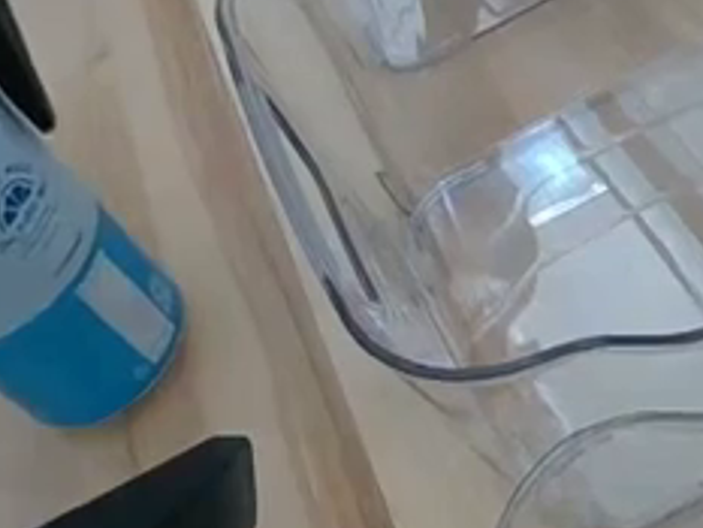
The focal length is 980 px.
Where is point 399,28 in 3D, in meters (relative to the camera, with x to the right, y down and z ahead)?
(0.021, -0.097, 0.408)

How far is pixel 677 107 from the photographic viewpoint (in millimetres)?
323

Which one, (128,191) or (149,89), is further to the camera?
(149,89)

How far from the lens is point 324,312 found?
331mm

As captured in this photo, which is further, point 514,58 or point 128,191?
point 128,191

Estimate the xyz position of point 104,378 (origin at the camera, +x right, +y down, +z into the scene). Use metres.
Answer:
(-0.078, 0.037, 0.325)

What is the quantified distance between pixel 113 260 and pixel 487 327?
11.8 centimetres

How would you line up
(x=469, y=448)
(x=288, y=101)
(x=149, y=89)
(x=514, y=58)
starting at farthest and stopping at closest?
(x=149, y=89)
(x=288, y=101)
(x=514, y=58)
(x=469, y=448)

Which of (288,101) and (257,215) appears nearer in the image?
(257,215)

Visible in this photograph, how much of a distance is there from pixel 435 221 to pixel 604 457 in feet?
0.357

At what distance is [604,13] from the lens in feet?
1.199

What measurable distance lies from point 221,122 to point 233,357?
12.2 centimetres

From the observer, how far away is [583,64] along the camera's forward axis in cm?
35.4

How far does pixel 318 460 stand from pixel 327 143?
13.5cm

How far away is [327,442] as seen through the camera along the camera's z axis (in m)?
0.299

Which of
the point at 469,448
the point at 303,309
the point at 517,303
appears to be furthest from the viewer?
the point at 303,309

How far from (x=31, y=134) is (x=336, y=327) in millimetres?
108

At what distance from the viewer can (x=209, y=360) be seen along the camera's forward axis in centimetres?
33.9

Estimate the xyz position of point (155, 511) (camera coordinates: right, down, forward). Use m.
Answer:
(-0.016, 0.021, 0.085)

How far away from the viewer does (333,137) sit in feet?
1.256

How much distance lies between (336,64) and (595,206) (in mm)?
144

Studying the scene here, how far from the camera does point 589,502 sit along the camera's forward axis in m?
0.254

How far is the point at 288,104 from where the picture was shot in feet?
1.329
